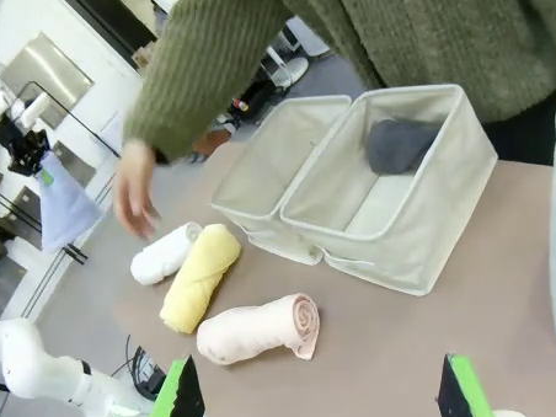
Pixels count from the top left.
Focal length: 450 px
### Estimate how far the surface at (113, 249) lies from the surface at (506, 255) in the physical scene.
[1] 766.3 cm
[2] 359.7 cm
[2]

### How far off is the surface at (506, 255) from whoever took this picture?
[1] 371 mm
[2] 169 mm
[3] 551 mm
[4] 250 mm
[3]

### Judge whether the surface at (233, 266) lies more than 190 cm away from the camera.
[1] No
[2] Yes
[1]

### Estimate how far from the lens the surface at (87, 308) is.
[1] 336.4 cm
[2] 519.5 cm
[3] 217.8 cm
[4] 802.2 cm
[1]

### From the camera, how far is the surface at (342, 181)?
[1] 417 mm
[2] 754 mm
[2]

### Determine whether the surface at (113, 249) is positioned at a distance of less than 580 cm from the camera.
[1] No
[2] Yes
[2]

